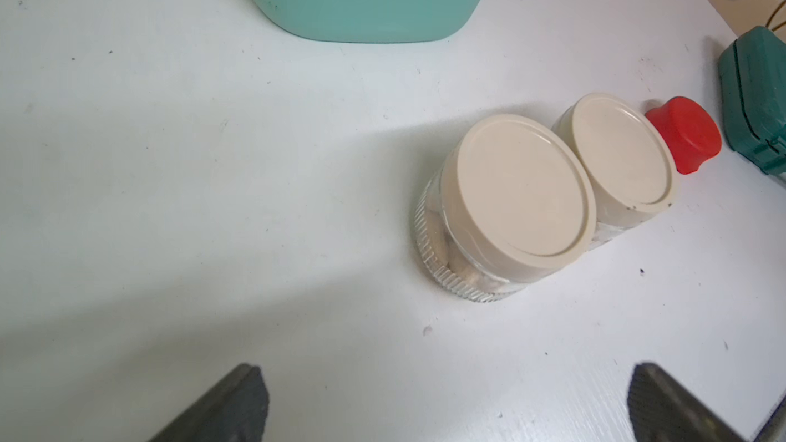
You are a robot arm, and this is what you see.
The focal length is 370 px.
Q1. Please say whether the red lid lies to the right of the robot's hand. (Y/N)
A1. Y.

Q2. What is the depth value of the red lid? Reply in plain English.
A2. Roughly 34.2 cm from the viewpoint.

